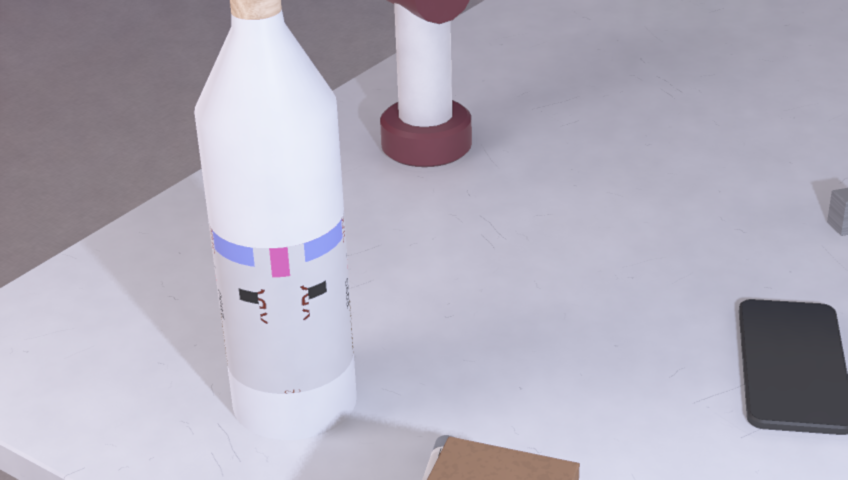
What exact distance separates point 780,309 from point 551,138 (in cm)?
33.9

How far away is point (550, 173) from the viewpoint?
1235 mm

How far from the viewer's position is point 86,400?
3.183 ft

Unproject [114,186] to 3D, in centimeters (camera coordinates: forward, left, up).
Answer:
(266.6, 60.9, 10.5)

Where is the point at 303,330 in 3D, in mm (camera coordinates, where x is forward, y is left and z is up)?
(882, 78, -59)

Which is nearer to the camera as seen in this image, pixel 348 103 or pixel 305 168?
pixel 305 168

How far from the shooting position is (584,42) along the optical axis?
4.863ft

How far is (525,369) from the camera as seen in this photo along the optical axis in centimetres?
98.7

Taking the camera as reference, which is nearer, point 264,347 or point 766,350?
point 264,347

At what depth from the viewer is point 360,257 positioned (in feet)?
3.682

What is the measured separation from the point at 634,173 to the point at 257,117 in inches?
20.31

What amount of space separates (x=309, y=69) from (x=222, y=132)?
6.6 centimetres

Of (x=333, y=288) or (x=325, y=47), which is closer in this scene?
(x=333, y=288)

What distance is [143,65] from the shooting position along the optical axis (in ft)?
10.348

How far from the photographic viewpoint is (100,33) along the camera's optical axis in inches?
130.83

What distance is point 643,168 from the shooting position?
1.238 m

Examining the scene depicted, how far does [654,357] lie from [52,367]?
0.445m
